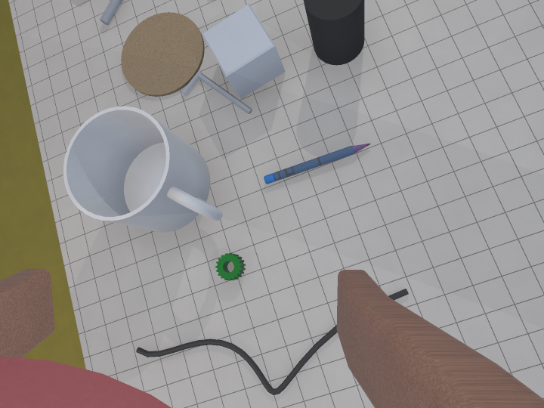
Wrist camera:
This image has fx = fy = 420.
How much do the fingers need to go left or right to get in line with the surface at column 425, row 227? Measure in millimetres. Use signs: + is right.

150

am I lined up on the block to within 50 millimeters
Write 1 for yes and 0 for no.

0

Teleop question: on the wrist feed, do I drive up or down to aim at the pen?

up

What would it take, sideways and vertically, for the arm to point at the cylinder? Measure in millimetres. Use signs: + is right and up.

73, 143

What's the depth of the surface at column 425, row 227 in this frame? Measure in millimetres.

351

